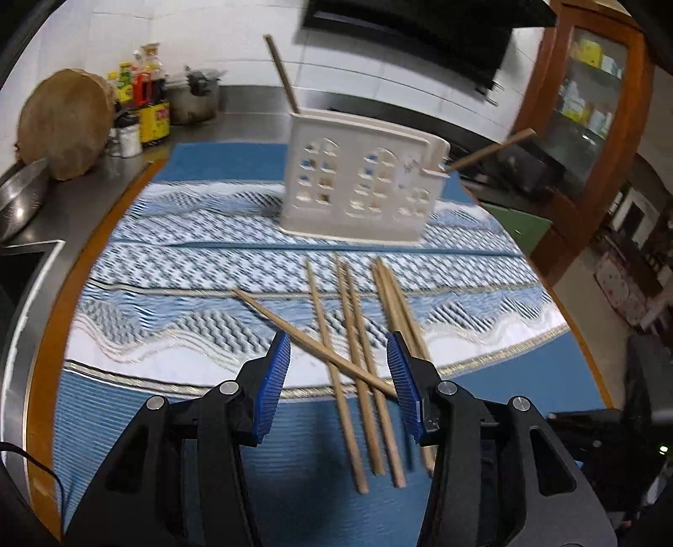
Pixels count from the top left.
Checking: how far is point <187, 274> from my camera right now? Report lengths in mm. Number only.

237

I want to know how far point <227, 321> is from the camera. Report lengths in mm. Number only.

216

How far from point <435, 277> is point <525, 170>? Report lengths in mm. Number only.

973

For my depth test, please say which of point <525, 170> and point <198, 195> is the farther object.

point <525, 170>

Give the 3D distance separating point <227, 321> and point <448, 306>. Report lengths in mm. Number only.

240

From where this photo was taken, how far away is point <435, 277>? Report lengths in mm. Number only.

316

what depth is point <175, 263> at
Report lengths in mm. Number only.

241

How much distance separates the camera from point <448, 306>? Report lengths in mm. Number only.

287

